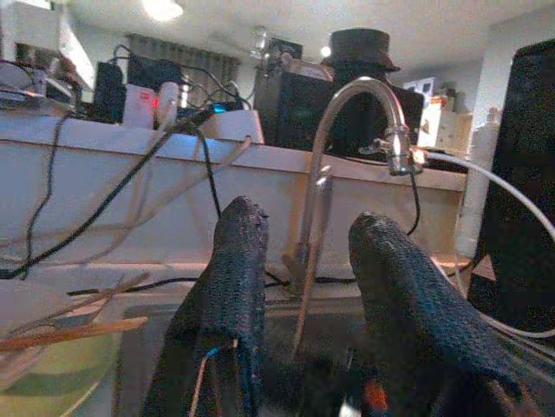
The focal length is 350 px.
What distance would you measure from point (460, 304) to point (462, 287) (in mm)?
670

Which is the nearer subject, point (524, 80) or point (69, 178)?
point (69, 178)

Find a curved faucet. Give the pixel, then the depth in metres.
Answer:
(318, 143), 0.530 metres

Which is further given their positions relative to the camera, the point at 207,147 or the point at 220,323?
the point at 207,147

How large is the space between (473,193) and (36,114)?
0.66m

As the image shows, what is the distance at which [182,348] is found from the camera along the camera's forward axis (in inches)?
2.37

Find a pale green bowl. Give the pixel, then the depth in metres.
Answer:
(44, 373), 0.305 metres

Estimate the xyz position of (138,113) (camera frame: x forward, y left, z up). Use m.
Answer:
(0.517, 0.209, 0.140)

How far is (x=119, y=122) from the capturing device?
513mm

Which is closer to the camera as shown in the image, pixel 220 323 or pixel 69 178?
pixel 220 323

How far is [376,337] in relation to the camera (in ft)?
0.26

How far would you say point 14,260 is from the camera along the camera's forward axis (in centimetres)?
43.3

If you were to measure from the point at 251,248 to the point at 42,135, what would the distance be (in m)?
0.46

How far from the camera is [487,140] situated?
576 mm

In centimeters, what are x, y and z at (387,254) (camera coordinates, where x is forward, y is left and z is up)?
(7.9, -2.5, -1.1)

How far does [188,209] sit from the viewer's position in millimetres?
512

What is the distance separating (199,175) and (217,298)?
459mm

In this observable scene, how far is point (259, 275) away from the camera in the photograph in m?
0.08

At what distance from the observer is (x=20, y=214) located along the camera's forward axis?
433 mm
